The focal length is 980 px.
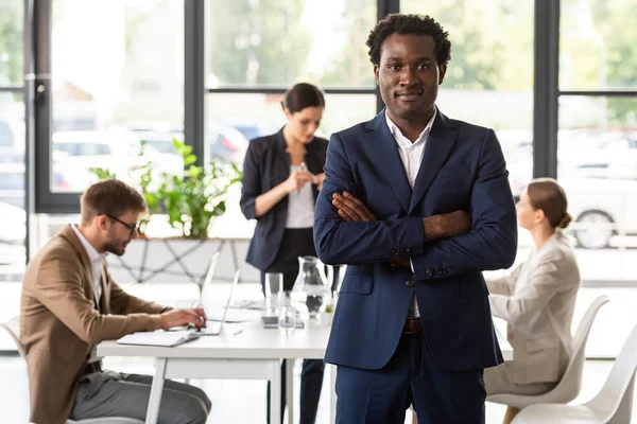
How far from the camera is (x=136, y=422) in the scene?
3.21 metres

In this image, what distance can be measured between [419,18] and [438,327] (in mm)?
741

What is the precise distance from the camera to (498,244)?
7.73ft

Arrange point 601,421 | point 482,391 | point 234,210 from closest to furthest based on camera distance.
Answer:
point 482,391
point 601,421
point 234,210

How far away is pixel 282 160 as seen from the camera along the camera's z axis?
455 centimetres

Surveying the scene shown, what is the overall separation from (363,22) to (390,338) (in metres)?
4.37

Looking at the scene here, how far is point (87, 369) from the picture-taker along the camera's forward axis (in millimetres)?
3344

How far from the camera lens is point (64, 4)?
6.28 m

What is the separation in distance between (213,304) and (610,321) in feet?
10.8

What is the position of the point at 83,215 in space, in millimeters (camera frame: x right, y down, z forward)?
(-828, 13, 3469)

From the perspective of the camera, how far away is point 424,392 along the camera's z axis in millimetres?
2201

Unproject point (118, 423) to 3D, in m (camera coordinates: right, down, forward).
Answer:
(-0.65, 0.69, 3.20)

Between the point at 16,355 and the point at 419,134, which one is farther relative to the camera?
the point at 16,355

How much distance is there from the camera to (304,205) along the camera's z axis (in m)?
4.44

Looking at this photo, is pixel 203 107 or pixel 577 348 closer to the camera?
pixel 577 348

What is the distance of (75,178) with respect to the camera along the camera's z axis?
638 cm

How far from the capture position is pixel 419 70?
2309 mm

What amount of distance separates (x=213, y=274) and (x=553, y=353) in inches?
109

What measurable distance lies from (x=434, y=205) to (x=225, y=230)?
4.02m

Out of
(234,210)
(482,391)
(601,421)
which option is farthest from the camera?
(234,210)

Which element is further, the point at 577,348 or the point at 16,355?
the point at 16,355

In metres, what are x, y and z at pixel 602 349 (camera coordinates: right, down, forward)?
(1.82, 0.88, 6.32)

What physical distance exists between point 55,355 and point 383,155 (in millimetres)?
1452
